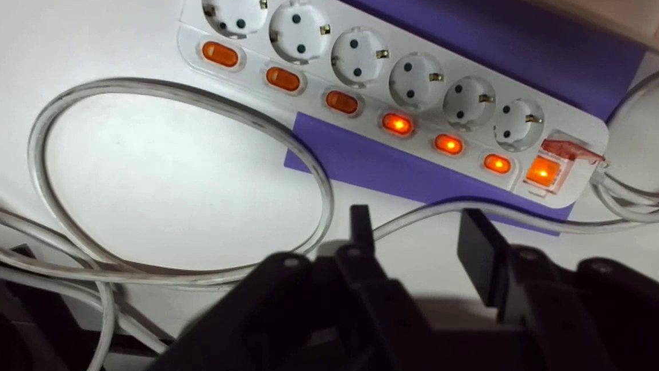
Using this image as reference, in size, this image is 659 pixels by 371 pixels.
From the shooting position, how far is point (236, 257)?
35.4cm

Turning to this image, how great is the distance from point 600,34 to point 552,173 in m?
0.12

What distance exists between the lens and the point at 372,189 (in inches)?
13.63

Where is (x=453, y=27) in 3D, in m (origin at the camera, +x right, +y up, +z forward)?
(0.093, 0.118, 0.315)

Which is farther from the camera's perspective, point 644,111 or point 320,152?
point 644,111

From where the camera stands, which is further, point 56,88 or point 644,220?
point 644,220

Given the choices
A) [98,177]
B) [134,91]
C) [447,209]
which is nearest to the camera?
[134,91]

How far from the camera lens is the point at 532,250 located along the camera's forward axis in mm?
128

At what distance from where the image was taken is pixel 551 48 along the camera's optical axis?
0.33 meters

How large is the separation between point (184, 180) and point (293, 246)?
102 mm

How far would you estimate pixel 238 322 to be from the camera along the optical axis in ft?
0.31

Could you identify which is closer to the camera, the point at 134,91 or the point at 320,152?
the point at 134,91

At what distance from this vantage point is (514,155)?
0.31 m

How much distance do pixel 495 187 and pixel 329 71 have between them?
17.3 centimetres

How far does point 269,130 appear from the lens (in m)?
0.31

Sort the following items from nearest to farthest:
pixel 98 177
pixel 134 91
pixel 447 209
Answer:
pixel 134 91 → pixel 98 177 → pixel 447 209

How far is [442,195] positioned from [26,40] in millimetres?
322

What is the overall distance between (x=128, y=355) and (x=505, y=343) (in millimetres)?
364

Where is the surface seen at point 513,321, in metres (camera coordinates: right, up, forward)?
(0.049, -0.036, 0.110)

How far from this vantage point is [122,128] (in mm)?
312

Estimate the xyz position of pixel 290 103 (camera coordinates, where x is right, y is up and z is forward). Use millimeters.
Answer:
(-26, 55, 284)

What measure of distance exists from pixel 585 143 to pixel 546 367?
28.5cm

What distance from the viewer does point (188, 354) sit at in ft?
0.28
